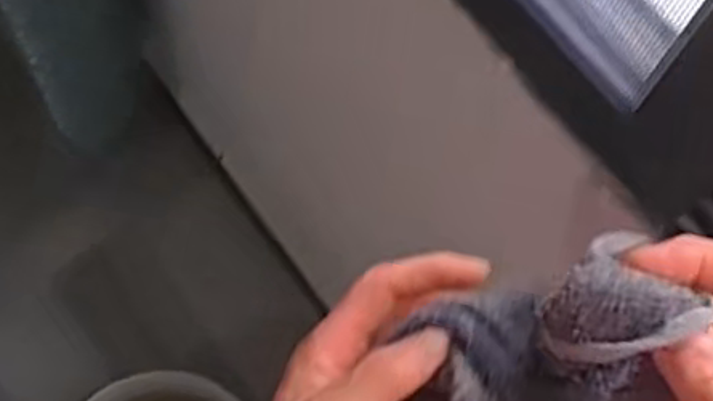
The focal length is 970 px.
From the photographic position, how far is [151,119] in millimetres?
1502

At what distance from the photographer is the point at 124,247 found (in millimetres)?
1571

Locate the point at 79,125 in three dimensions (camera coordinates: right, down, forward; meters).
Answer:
(-0.398, -0.107, 1.383)

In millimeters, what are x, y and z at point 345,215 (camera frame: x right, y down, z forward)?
(-20, 26, 1654)

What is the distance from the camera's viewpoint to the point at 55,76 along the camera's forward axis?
1253 mm

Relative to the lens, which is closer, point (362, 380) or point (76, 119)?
point (362, 380)

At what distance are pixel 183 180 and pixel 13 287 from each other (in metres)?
0.32

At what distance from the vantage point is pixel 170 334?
64.92 inches

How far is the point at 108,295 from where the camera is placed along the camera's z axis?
1.60 m

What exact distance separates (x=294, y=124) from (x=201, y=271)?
0.30 m

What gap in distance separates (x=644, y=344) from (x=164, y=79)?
1.22 meters

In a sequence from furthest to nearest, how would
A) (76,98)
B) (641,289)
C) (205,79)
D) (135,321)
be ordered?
(135,321), (205,79), (76,98), (641,289)

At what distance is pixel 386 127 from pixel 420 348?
1.25 meters

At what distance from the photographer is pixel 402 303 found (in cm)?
41.1

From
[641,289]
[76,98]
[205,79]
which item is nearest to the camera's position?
[641,289]

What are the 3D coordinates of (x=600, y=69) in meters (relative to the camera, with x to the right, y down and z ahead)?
(0.121, -0.065, 0.497)

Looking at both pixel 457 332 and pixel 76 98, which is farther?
pixel 76 98

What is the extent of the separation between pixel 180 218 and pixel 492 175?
1.723ft

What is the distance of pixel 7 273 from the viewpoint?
152.3 cm

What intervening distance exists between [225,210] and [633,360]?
1.31 meters

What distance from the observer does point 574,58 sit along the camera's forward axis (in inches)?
19.91

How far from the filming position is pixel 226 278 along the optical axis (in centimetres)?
164.4

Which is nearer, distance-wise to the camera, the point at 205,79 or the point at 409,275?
the point at 409,275
